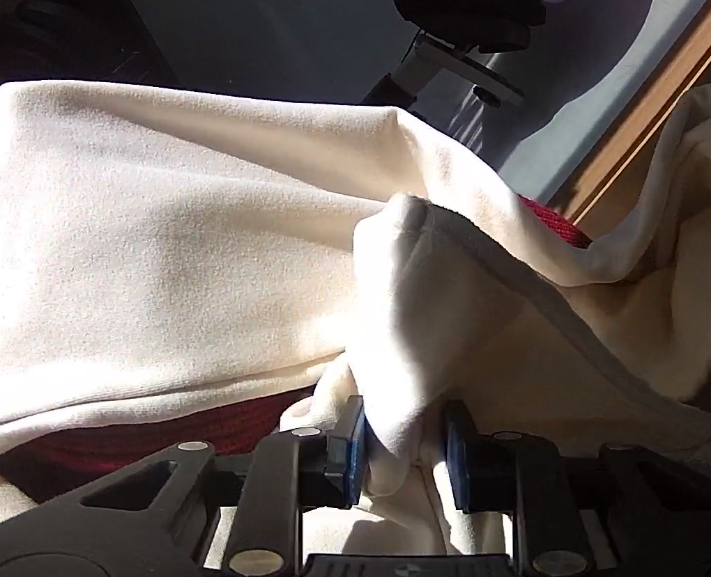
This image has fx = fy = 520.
Q: Depth reading at the surface at (x=95, y=362)? Roughly is fine. Tell me briefly.
A: 5 inches from the camera.
Q: Depth reading at the surface at (x=295, y=259)? Roughly is fine. Tell me briefly.
A: 6 inches from the camera.
Q: Depth reading at the surface at (x=93, y=205)? Roughly is fine. Tell me briefly.
A: 5 inches from the camera.
Q: Depth reading at the surface at (x=304, y=200)? Roughly is fine. Tell me briefly.
A: 6 inches from the camera.
Q: Depth reading at the surface at (x=1, y=266)? Roughly is fine. Tell me briefly.
A: 5 inches from the camera.
Q: Depth reading at the surface at (x=485, y=495)? Roughly is fine. Tell me briefly.
A: 4 inches from the camera.
Q: Estimate how far from the lens the surface at (x=302, y=330) is. Roughly is fine. Tell me briefly.
A: 6 inches, roughly.
